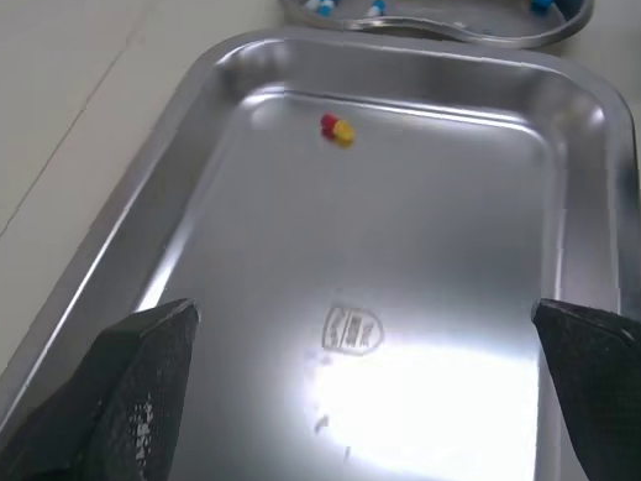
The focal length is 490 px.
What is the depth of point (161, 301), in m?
0.207
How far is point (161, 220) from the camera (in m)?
0.214
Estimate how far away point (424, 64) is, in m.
0.247
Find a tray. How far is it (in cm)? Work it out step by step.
Position in the image: (481, 9)
Edge pixels: (284, 9), (592, 9)
Size in pixels = 592 - 284 = 308 px
Actual size ≈ 17.3 cm
Depth = focal length × actual size / size in pixels = 490 × 17.3 / 308 = 27.5 cm
